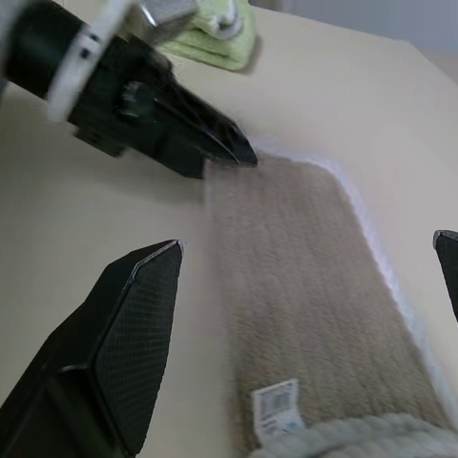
the small white tag located at (278, 417) grasp width: 2.0 cm
foreground pick, the towel located at (218, 38) vs the small white tag located at (278, 417): The small white tag
